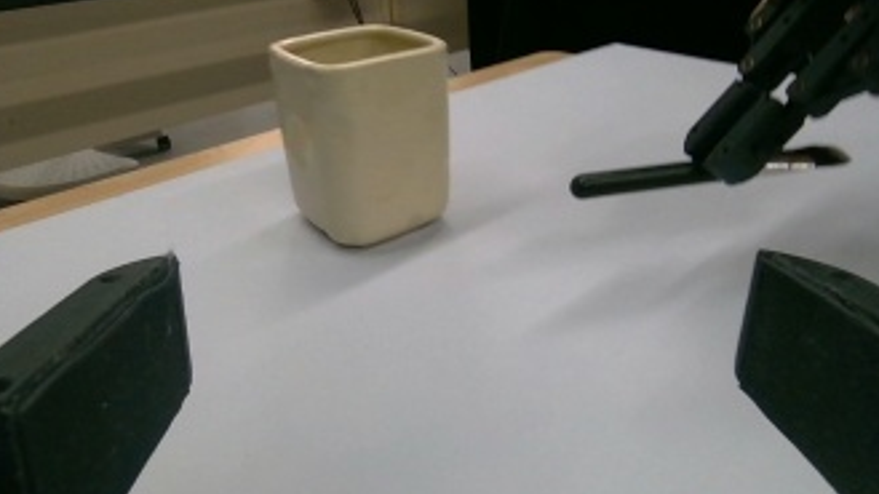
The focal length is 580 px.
> How far off is the cup seen at x=359, y=76 from whoever took this picture?
(A) 0.285 m
(B) 0.107 m
(C) 0.175 m
A
> narrower than 0.2 m, the cup seen at x=359, y=76?
(A) Yes
(B) No
A
